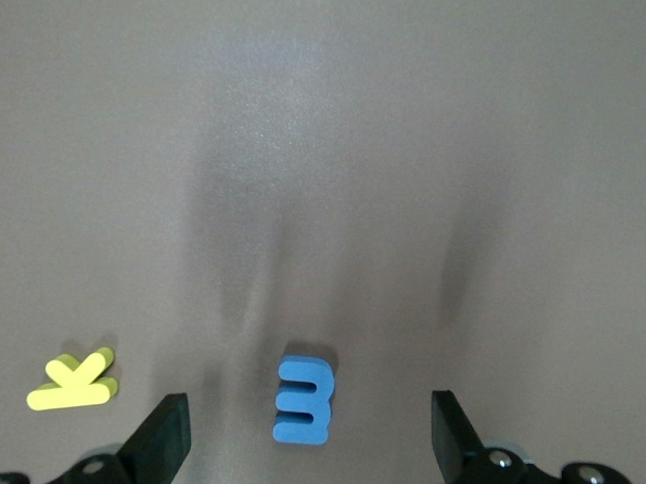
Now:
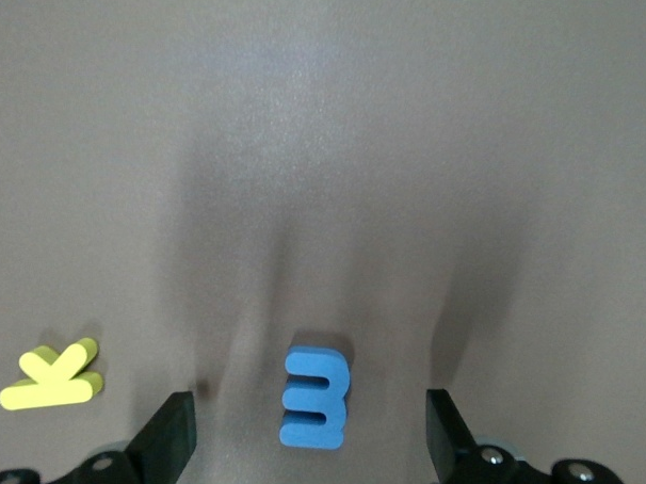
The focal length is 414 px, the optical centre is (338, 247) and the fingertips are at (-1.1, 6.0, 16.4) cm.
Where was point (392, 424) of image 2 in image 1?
[372, 423]
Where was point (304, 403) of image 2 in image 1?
[294, 405]
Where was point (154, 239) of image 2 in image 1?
[165, 245]
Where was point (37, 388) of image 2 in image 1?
[61, 391]
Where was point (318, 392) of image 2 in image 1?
[306, 395]
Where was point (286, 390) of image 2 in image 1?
[279, 394]
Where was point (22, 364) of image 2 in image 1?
[48, 369]
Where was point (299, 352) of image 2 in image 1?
[290, 360]
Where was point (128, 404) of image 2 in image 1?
[140, 405]
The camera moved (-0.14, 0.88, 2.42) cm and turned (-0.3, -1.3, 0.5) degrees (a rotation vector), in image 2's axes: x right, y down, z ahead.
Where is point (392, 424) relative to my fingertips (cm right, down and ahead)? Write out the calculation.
Same point in image 1: (372, 423)
Lens distortion: small
With the camera's turn undone = (372, 423) rotated by (0.3, 1.3, -0.5) degrees = (383, 420)
Disparity in x = 383 - 392 = -9 px, too small to triangulate
Estimated depth ≈ 16.0 cm
Right of the camera = (x - centre x) * depth / focal length = (392 - 338) * 16.0 / 414 = 2.1 cm
Down from the camera = (y - centre y) * depth / focal length = (424 - 247) * 16.0 / 414 = 6.8 cm
Offset = (right, down, depth) - fingertips = (2.1, 6.8, 16.0) - (-1.1, 6.0, 16.4) = (3.2, 0.8, -0.4) cm
Is that point where the fingertips would close? maybe
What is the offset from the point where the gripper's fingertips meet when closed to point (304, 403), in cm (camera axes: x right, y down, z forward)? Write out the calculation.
Same point in image 1: (294, 405)
Lens distortion: small
With the camera's turn undone = (294, 405) rotated by (0.3, 1.3, -0.5) degrees = (305, 403)
Disparity in x = 305 - 304 = 1 px, too small to triangulate
Estimated depth ≈ 15.1 cm
Right of the camera = (x - centre x) * depth / focal length = (304 - 338) * 15.1 / 414 = -1.2 cm
Down from the camera = (y - centre y) * depth / focal length = (403 - 247) * 15.1 / 414 = 5.7 cm
Offset = (right, down, depth) - fingertips = (-1.2, 5.7, 15.1) - (-1.1, 6.0, 16.4) = (-0.1, -0.3, -1.3) cm
Is that point where the fingertips would close? yes
